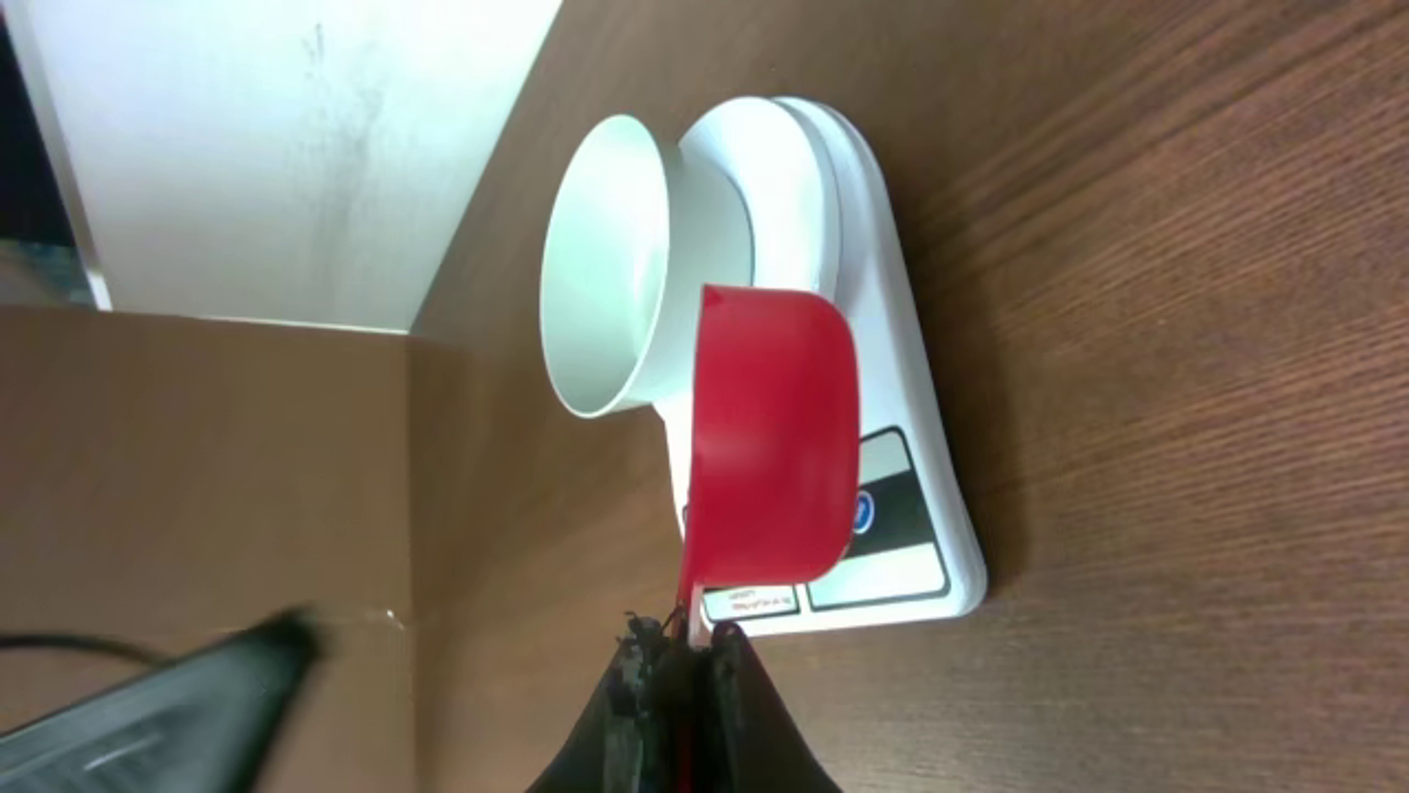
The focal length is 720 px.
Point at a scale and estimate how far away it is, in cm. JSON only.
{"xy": [784, 146], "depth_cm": 26.6}
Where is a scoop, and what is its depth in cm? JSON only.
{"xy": [776, 430], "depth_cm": 10.9}
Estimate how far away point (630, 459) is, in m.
0.439
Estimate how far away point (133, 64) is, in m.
0.583
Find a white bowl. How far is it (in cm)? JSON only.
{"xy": [619, 245], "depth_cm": 34.2}
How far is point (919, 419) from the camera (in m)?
0.229
